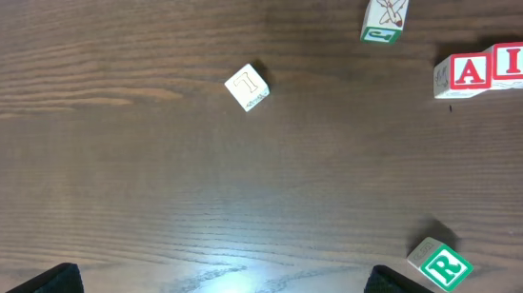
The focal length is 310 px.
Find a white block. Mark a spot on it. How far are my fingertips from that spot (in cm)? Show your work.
Where the fingertips would meet: pixel (217, 280), depth ≈ 9.5 cm
White block: pixel (462, 72), depth ≈ 24.7 cm
Forward = object depth - fingertip depth = 24.7 - 9.5 = 15.2 cm
Right of the fingertips ≈ 19.6 cm
Down from the fingertips ≈ -11.4 cm
Straight-line distance = √(forward² + right² + down²) = √(15.2² + 19.6² + (-11.4)²) = 27.3 cm
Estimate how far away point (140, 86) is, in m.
0.344
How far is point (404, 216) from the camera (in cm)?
28.6
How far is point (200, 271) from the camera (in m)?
0.328
